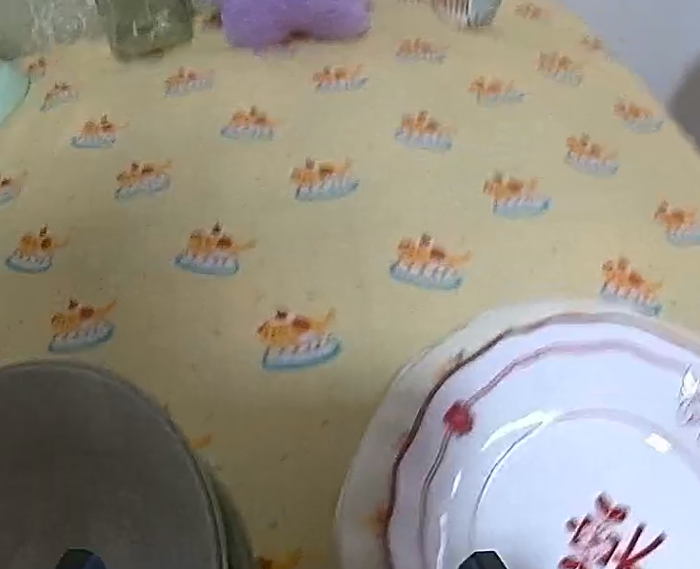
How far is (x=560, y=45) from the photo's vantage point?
1.559 feet

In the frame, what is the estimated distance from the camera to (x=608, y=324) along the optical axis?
0.733ft

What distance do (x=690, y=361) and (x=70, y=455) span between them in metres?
0.228

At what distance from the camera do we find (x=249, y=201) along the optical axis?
336 mm

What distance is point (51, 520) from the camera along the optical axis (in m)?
0.124

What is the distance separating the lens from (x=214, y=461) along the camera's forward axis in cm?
23.5

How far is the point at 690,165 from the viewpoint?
0.377 meters

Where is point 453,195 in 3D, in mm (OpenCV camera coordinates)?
(61, -53, 339)

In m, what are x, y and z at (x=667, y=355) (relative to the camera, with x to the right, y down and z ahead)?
(0.131, 0.022, 0.215)

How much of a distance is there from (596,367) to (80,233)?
0.286m

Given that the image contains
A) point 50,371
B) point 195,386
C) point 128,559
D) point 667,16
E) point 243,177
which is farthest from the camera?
point 667,16

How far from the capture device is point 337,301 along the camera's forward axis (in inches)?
11.36

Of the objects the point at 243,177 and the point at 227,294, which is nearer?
the point at 227,294

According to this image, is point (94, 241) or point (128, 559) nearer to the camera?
point (128, 559)

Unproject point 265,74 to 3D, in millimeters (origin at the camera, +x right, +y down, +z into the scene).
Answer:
(-60, -163, 430)

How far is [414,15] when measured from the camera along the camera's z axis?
50.0 cm

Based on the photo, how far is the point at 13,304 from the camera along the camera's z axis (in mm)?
292

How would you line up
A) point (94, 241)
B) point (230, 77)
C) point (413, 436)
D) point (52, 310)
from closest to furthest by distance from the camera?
point (413, 436)
point (52, 310)
point (94, 241)
point (230, 77)

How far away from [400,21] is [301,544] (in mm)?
443

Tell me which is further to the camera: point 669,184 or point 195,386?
point 669,184

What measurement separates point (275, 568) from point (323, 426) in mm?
65

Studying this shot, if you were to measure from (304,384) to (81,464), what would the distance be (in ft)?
0.450

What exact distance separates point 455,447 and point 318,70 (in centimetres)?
33.1
